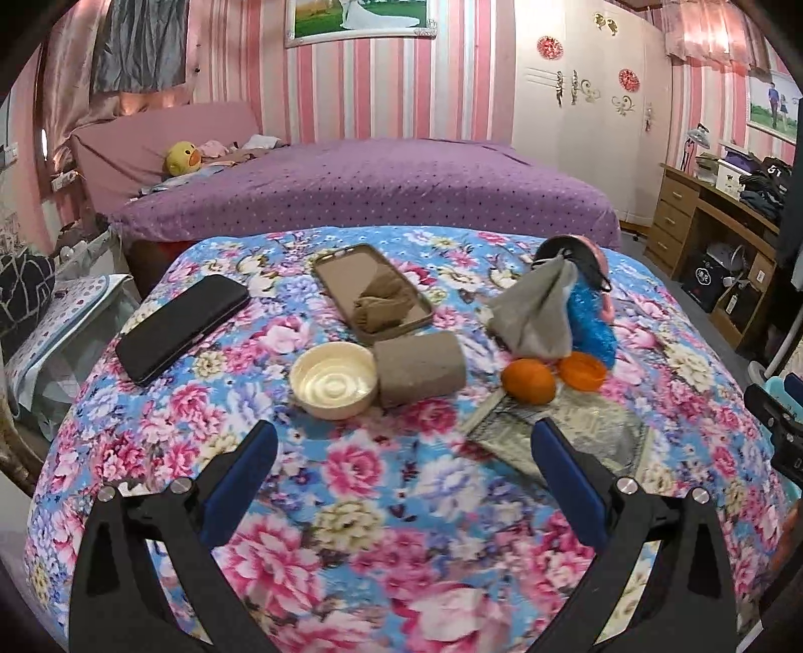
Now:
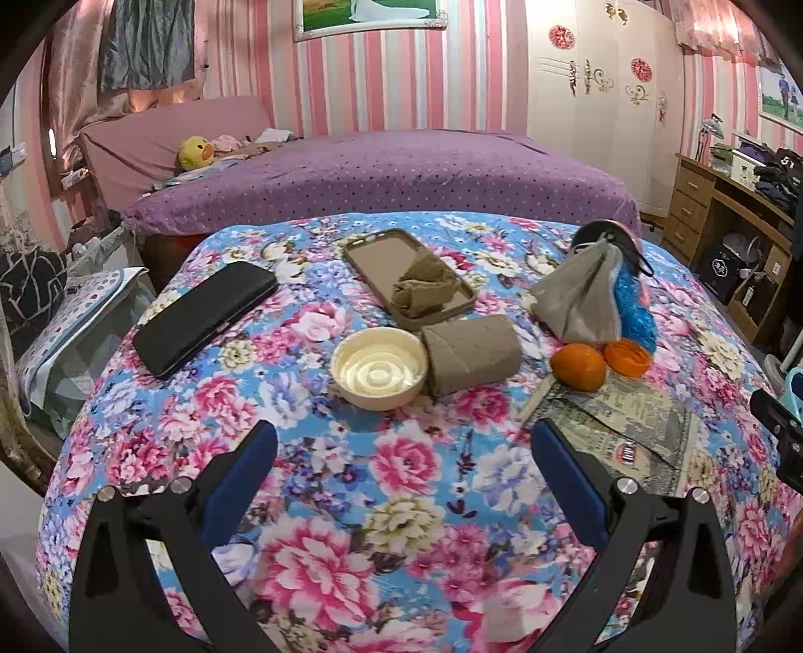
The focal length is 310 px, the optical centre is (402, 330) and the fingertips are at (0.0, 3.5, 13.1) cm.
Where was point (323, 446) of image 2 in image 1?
[281, 450]
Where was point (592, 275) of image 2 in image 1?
[547, 291]
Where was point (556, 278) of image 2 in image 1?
[512, 294]
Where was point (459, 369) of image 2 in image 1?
[404, 383]
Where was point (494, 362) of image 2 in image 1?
[437, 377]
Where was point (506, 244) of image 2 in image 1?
[470, 259]
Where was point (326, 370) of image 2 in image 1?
[288, 381]
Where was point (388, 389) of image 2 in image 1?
[342, 400]
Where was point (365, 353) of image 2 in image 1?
[322, 366]
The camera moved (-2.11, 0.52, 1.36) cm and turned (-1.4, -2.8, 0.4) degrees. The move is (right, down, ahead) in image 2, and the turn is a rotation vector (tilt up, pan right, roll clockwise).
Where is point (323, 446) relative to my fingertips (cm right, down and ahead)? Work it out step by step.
Match in image 1: (281, 450)
Lens distortion: too large to triangulate
Estimated depth ≈ 16.4 cm
Right of the camera ≈ -4.5 cm
Down from the camera ≈ 6.6 cm
Offset = (right, down, depth) − fingertips = (-4.5, 6.6, 16.4) − (0.0, 3.5, 13.1) = (-4.5, 3.1, 3.3) cm
If I closed now, would that point be between the fingertips? no
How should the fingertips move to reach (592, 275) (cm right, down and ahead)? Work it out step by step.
Match in image 1: (547, 291)
Lens distortion: too large to triangulate
Estimated depth ≈ 19.9 cm
Right of the camera ≈ 14.4 cm
Down from the camera ≈ -4.1 cm
Offset = (right, down, depth) − fingertips = (14.4, -4.1, 19.9) − (0.0, 3.5, 13.1) = (14.4, -7.6, 6.8) cm
If I closed now, would that point be between the fingertips? no
